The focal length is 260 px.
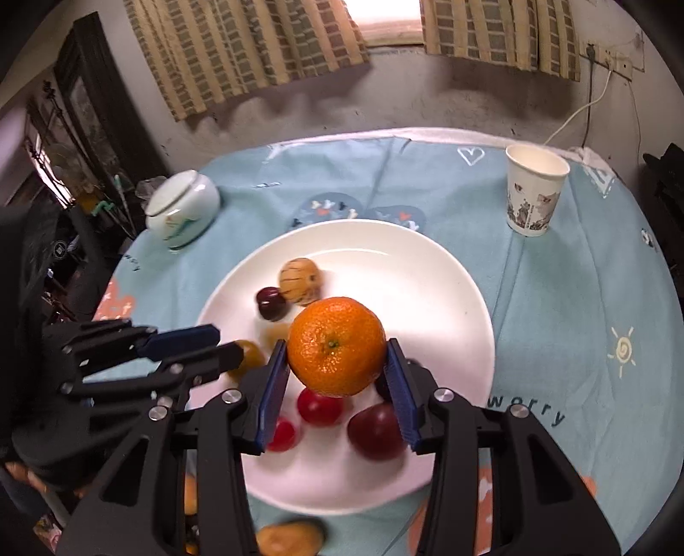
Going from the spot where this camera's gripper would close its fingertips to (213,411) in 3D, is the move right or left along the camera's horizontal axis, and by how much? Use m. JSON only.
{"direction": "left", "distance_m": 0.038}

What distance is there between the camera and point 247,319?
248 mm

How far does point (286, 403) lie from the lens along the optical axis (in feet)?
0.633

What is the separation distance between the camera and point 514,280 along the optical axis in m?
0.204

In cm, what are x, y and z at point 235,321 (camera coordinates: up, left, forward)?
(-4.2, 10.2, 24.5)

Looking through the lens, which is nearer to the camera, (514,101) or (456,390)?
(456,390)

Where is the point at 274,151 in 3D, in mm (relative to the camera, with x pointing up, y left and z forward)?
(257, 129, 473)

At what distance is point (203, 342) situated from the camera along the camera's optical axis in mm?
154

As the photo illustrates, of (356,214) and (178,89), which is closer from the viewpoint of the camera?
(356,214)

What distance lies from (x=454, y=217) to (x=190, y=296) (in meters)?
0.330

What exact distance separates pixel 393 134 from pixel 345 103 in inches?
21.33

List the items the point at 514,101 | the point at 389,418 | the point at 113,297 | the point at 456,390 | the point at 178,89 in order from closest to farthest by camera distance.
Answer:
1. the point at 389,418
2. the point at 456,390
3. the point at 113,297
4. the point at 514,101
5. the point at 178,89

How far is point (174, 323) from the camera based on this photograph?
0.275 meters

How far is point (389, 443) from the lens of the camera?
12.9 centimetres

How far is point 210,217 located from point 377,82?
27.86 inches

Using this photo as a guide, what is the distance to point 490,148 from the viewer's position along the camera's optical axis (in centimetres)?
31.4

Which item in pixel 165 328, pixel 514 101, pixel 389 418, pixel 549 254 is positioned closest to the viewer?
pixel 389 418

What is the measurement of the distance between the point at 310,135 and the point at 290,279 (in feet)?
2.974

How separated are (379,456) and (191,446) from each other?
0.375ft

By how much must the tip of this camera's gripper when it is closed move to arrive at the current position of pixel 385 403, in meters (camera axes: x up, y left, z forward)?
(-0.040, -0.028, 0.020)

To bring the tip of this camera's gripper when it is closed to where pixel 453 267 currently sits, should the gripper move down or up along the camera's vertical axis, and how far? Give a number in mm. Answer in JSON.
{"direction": "up", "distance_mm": 47}

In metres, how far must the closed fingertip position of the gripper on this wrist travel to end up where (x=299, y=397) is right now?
0.066

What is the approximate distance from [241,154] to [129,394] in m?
0.573

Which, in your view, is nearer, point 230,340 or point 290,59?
point 230,340

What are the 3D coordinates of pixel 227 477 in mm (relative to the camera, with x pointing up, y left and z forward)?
(-44, 25, 42)

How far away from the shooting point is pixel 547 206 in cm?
19.0

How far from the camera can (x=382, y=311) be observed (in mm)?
221
